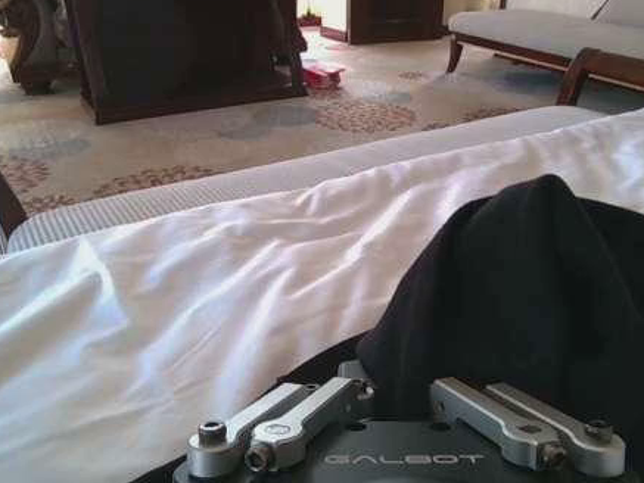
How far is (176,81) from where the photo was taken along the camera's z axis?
3171mm

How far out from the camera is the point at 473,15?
368.4 centimetres

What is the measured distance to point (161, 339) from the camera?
436mm

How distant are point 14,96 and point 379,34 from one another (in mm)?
2836

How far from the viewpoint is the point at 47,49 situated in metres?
3.299

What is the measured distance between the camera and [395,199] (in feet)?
2.148

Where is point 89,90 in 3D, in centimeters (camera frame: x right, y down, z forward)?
(-114.7, -74.7, 291.0)

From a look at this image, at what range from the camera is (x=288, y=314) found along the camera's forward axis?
1.468 ft

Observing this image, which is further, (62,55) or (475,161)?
(62,55)

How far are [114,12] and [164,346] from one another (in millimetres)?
2793

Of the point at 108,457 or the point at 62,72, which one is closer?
the point at 108,457

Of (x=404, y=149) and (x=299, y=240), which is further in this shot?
(x=404, y=149)

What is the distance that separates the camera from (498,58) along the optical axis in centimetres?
423.9

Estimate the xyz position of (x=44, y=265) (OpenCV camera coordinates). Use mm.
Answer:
(-251, 22, 537)

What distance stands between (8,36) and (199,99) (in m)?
1.115

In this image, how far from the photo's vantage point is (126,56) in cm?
293.5

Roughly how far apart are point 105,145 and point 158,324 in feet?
8.123

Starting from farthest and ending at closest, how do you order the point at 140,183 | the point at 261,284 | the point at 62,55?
the point at 62,55, the point at 140,183, the point at 261,284

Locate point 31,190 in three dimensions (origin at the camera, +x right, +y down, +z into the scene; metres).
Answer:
(-1.118, -0.196, 2.286)

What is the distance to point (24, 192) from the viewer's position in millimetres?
2262

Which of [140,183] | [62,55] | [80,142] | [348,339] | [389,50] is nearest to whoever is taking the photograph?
[348,339]

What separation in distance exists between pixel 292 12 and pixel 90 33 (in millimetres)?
1210

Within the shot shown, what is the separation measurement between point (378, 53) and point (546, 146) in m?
3.908
